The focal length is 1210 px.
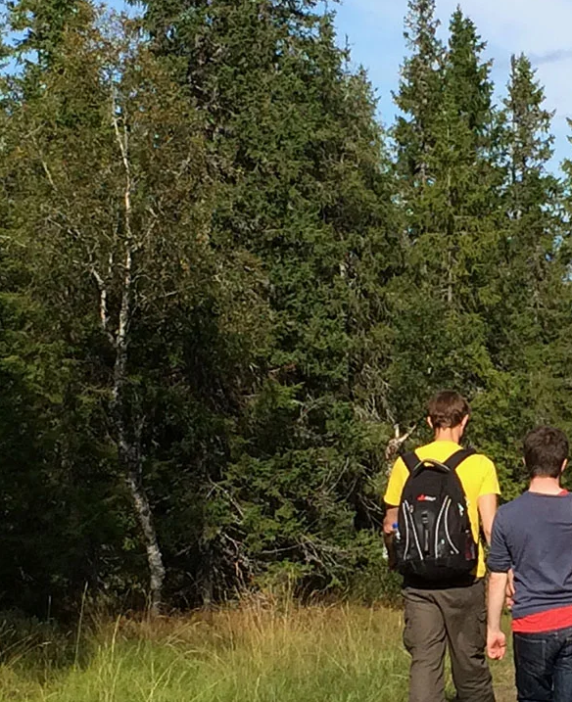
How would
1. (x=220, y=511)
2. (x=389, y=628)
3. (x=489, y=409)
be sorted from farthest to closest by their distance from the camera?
(x=489, y=409)
(x=220, y=511)
(x=389, y=628)

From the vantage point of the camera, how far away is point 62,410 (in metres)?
20.4

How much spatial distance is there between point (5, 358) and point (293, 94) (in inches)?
326

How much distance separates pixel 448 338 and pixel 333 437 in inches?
190

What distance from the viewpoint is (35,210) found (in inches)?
767

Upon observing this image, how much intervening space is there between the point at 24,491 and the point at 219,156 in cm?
745

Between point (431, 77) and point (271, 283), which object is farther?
point (431, 77)

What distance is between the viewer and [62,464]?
20632 mm

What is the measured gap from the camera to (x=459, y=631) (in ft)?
20.9

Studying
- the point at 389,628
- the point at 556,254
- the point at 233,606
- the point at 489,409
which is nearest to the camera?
the point at 389,628

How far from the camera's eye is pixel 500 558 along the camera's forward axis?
557 centimetres

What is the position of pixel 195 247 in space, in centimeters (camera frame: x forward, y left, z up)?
(2009, 149, 171)

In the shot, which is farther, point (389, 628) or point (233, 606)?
point (233, 606)

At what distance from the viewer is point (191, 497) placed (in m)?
22.2

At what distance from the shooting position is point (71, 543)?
20364mm

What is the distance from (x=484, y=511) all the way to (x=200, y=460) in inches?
653

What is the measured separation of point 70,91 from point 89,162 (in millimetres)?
1367

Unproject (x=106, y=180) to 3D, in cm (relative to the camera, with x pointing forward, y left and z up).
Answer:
(1958, 288, 273)

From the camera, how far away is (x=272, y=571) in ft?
73.6

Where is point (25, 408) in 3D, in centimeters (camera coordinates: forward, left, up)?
(1904, 403, -90)

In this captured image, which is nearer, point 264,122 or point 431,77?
point 264,122

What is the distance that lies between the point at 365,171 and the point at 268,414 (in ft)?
21.1

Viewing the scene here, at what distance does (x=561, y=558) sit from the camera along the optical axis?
5.42m
